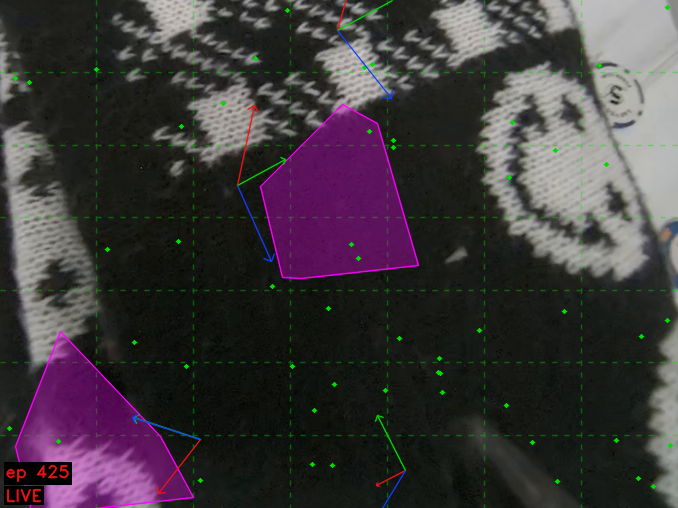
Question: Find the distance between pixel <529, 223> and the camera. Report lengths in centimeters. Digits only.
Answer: 15.5

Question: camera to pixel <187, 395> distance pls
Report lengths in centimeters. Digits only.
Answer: 12.3

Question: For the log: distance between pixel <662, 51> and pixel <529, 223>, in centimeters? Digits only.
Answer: 28.7

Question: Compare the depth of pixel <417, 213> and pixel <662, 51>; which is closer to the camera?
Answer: pixel <417, 213>

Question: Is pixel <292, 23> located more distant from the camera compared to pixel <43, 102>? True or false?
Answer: true

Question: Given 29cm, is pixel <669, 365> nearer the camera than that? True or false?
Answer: true

